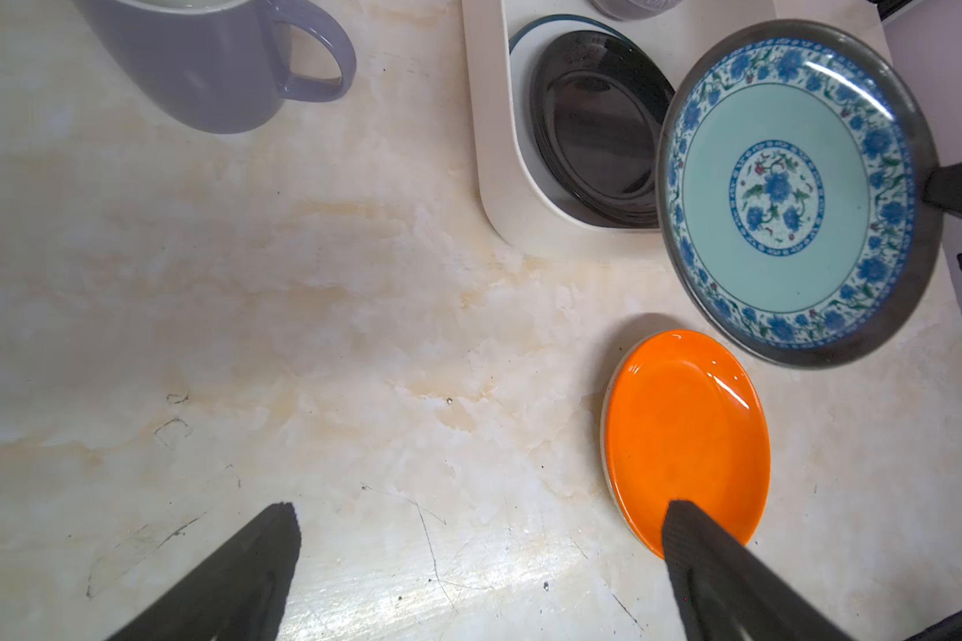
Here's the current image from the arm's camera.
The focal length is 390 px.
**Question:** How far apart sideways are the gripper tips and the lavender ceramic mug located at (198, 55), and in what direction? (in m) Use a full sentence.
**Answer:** To line the gripper up with the lavender ceramic mug located at (198, 55), it needs to move 0.117 metres to the left.

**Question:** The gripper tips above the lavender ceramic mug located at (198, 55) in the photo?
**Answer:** No.

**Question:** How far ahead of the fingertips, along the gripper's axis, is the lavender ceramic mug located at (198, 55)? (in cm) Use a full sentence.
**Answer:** Only counting the approach direction, the lavender ceramic mug located at (198, 55) is forward of the fingertip plane by 13.4 centimetres.

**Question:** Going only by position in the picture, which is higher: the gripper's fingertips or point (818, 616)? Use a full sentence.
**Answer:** In the picture, the gripper's fingertips appear higher than point (818, 616).

